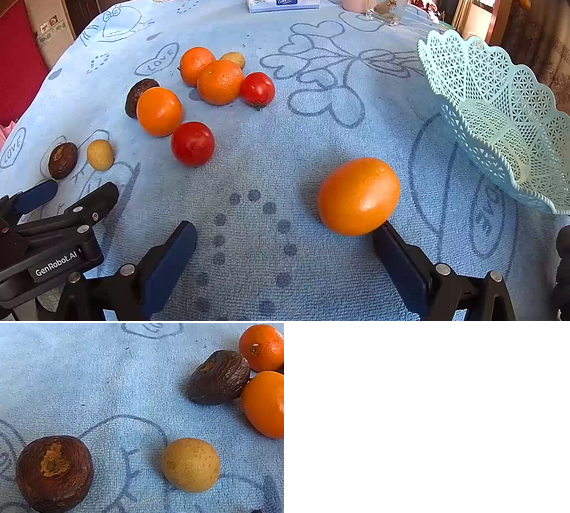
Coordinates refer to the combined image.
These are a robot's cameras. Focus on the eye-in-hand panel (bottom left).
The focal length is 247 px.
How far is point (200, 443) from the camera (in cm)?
11.2
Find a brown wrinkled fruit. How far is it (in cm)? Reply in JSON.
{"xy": [55, 474], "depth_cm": 10.4}
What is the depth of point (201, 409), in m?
0.150
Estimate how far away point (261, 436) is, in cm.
13.8
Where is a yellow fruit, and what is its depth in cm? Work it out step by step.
Position in the image: (191, 464)
Endpoints: (160, 465), (220, 465)
Size in pixels = 220 - 160 = 60 px
Physical size ≈ 2.8 cm
Distance = focal length · physical size / size in pixels = 247 · 2.8 / 60 = 11.5 cm
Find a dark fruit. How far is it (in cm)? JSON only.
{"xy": [219, 377], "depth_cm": 13.4}
